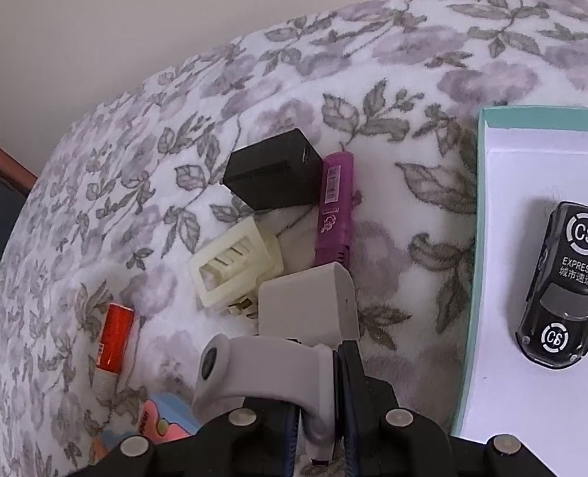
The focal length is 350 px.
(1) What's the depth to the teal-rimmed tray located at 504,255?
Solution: That's 14.5 centimeters.
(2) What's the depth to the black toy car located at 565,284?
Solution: That's 10.3 centimeters.
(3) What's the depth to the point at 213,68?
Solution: That's 39.4 centimeters.
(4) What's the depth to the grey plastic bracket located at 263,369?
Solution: That's 9.1 centimeters.
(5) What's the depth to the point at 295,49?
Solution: That's 32.2 centimeters.
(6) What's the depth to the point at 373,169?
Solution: That's 20.7 centimeters.
